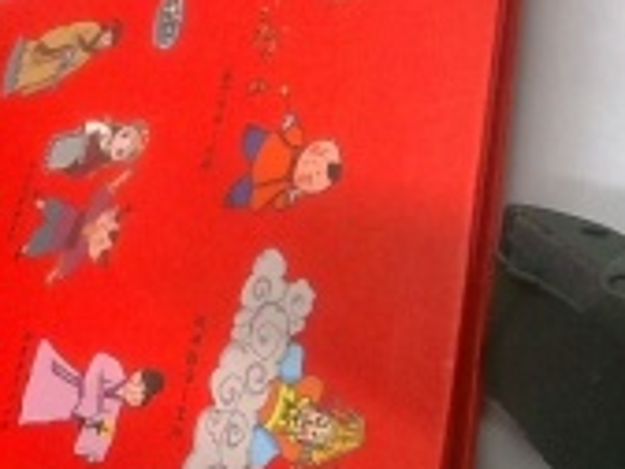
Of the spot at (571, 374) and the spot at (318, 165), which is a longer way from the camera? the spot at (318, 165)
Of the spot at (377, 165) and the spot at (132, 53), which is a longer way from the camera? the spot at (132, 53)
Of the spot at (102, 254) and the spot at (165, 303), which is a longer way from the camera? the spot at (102, 254)
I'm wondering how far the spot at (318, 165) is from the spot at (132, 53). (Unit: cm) ~7.5 cm
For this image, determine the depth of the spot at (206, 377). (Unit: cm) ~12.0 cm
